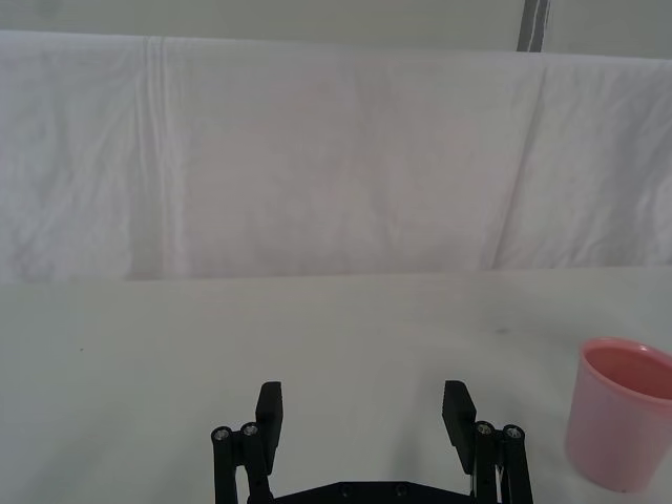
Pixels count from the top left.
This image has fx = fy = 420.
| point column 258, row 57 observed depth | 49.6 centimetres. |
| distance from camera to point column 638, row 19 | 63.3 centimetres. |
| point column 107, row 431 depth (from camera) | 32.8 centimetres. |
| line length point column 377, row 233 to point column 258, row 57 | 28.4 centimetres. |
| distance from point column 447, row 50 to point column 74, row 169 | 50.0 centimetres. |
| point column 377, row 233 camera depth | 61.9 centimetres. |
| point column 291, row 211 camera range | 58.7 centimetres. |
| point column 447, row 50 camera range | 52.7 centimetres. |
